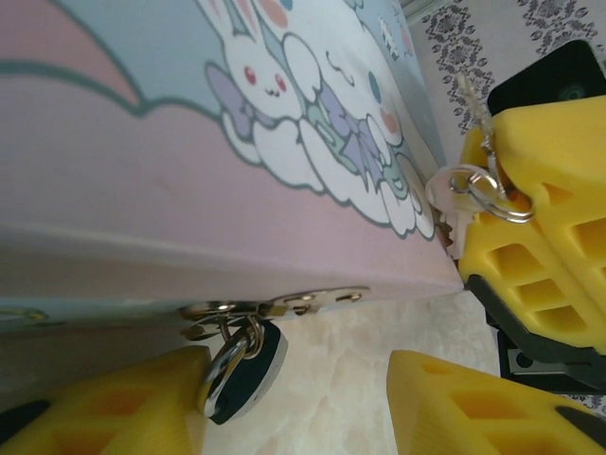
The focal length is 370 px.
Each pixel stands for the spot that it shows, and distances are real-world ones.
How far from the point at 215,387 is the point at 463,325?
373 mm

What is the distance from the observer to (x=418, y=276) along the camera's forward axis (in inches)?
3.01

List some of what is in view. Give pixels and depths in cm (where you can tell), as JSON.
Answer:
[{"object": "cartoon tin", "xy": [142, 171]}, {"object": "small dark-teal padlock", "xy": [244, 372], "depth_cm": 8.2}, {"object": "small key", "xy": [453, 197], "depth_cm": 8.4}, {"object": "hasp", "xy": [284, 304]}]

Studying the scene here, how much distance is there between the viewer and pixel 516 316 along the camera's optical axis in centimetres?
10.0

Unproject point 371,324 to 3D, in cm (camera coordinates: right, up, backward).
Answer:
(4.4, -5.5, -21.6)

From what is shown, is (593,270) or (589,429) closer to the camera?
(589,429)

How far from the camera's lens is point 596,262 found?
0.08 m

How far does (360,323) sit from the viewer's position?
205 millimetres

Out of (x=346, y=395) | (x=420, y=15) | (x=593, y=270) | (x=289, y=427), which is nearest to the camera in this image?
(x=593, y=270)

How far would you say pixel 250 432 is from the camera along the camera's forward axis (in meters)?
0.12

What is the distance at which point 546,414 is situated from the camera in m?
0.06

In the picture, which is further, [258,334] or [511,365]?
[511,365]

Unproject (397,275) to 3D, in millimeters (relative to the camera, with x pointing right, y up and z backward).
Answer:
(19, -8, -69)

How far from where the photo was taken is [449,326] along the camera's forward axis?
346 millimetres

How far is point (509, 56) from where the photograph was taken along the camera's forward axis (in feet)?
1.87

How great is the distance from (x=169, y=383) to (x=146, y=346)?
0.113 feet

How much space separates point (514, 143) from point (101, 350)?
105 millimetres
